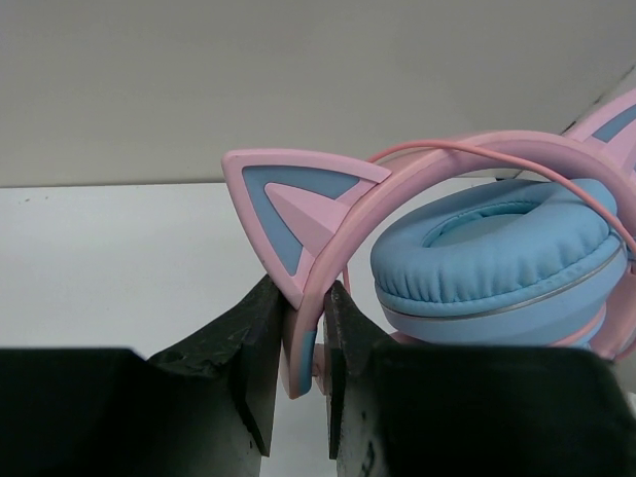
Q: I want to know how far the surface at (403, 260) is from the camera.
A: 13.6 cm.
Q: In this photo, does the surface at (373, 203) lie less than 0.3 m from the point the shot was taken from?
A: Yes.
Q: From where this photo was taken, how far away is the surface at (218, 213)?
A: 67.4 cm.
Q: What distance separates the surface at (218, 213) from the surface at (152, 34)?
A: 29.5 cm.
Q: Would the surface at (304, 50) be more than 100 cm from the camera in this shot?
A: No.
